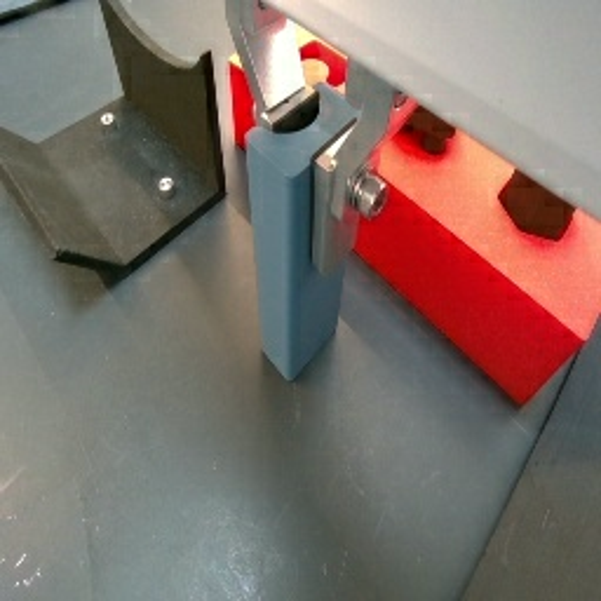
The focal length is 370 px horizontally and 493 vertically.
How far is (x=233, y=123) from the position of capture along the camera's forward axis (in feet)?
0.88

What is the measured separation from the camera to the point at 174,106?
0.24 meters

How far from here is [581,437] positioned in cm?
16.0

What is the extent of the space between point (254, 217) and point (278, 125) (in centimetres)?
3.1

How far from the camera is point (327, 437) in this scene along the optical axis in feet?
0.58

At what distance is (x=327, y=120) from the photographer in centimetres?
13.2

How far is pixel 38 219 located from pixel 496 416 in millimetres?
246

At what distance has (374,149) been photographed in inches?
4.26

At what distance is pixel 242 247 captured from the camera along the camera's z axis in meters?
0.23

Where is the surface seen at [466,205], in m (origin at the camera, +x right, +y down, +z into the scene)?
(0.086, -0.036, 0.182)

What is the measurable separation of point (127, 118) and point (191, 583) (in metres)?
0.24

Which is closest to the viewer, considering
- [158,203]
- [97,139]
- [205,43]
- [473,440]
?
[473,440]

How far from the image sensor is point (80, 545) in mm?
153

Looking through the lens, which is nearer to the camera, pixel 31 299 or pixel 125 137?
pixel 31 299

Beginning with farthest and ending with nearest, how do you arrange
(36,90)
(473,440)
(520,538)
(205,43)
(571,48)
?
1. (205,43)
2. (36,90)
3. (473,440)
4. (520,538)
5. (571,48)

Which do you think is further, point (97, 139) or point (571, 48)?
point (97, 139)

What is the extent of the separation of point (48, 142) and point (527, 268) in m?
0.31

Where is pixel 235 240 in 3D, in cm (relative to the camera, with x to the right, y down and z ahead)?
(-3.7, -2.9, 23.4)

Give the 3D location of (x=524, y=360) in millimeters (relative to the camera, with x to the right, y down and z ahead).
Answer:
(110, 21, 174)

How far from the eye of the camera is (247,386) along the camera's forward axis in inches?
7.43

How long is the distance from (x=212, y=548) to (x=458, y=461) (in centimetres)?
11.7

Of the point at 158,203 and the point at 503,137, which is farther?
the point at 158,203

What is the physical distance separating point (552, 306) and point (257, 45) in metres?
0.14
